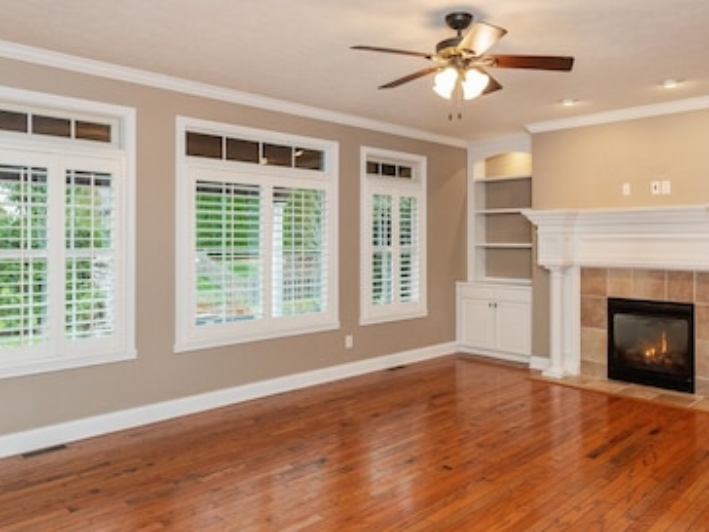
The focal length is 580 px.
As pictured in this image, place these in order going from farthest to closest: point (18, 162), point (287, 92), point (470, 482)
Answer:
point (287, 92), point (18, 162), point (470, 482)

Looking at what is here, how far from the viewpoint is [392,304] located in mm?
6647

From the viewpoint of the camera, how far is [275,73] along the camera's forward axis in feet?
15.3

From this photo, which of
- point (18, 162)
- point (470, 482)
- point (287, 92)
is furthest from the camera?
point (287, 92)

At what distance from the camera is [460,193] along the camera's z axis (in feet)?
23.9

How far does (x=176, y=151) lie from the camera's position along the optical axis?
507 cm

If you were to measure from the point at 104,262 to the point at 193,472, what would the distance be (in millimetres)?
1786

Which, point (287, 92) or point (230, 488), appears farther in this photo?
point (287, 92)

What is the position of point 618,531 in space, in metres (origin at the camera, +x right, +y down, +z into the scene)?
(1.33, 1.34, 2.80)

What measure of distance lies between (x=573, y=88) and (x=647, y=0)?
1755mm

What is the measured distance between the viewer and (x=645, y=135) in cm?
522

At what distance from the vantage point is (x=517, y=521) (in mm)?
2991

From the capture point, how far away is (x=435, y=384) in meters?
5.83

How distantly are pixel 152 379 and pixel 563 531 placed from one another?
3440 millimetres

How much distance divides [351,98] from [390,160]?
1400mm

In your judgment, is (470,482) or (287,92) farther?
(287,92)

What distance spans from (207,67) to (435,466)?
3335 mm

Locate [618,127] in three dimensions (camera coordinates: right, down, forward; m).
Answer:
(2.65, -1.39, 5.42)

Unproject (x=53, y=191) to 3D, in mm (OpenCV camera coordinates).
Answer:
(-2053, -532, 4486)

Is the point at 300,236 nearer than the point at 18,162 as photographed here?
No

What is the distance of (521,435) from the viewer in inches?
167

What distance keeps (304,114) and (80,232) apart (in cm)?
225

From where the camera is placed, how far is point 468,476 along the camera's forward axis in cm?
359
